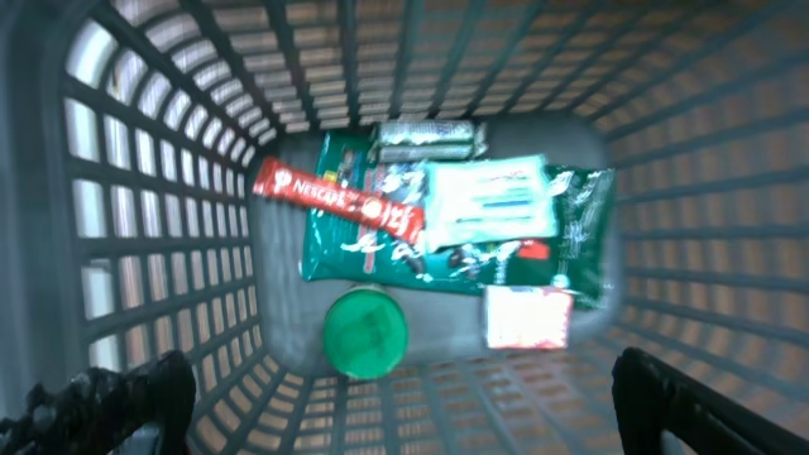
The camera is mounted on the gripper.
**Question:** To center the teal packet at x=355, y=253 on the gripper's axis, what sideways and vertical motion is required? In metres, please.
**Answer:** Left: 0.045 metres, then down: 0.115 metres

